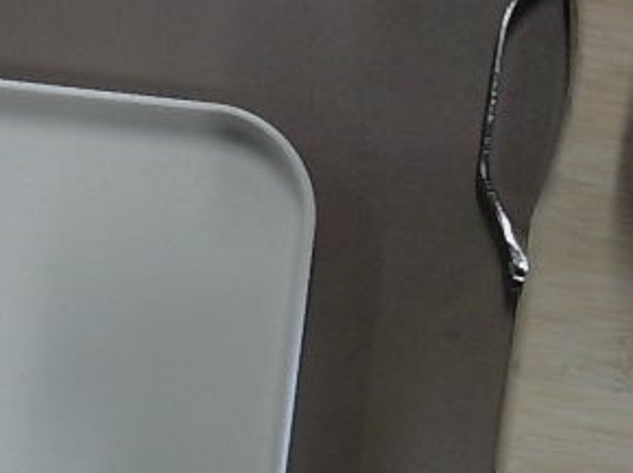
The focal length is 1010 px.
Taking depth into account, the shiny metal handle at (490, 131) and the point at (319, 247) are 64 mm apart.
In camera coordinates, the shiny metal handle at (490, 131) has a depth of 310 mm.
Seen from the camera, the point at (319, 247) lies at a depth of 317 mm.
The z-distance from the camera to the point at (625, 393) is 298 mm.
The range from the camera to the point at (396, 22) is 313 mm.
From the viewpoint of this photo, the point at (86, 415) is 327 mm away.
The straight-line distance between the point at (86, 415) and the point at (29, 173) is 80 mm.
